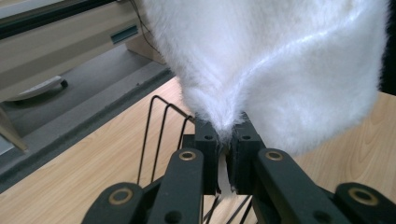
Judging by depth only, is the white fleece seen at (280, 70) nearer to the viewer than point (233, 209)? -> Yes
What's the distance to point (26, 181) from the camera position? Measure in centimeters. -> 38.2 centimeters
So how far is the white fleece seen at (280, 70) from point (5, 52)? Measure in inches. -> 52.6 inches
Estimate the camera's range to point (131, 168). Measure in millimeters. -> 383 millimeters
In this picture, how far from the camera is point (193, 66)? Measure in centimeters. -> 10.4 centimeters
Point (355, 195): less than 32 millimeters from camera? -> No
